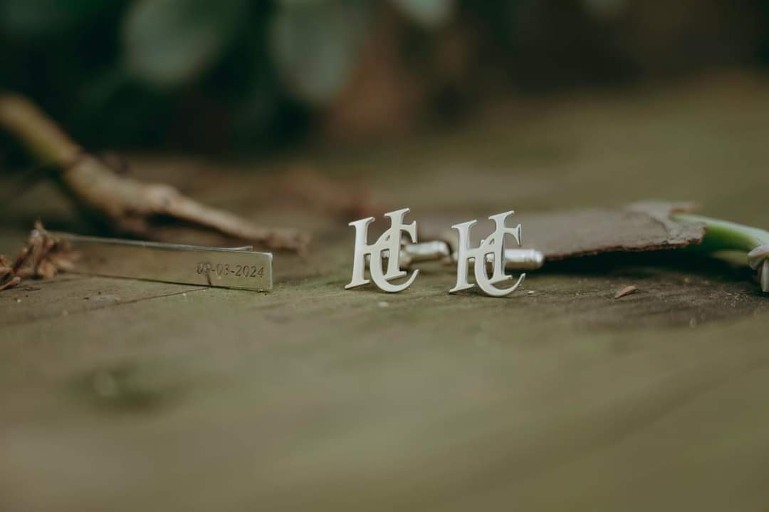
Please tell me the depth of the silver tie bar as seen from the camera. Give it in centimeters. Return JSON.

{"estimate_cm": 25.2}

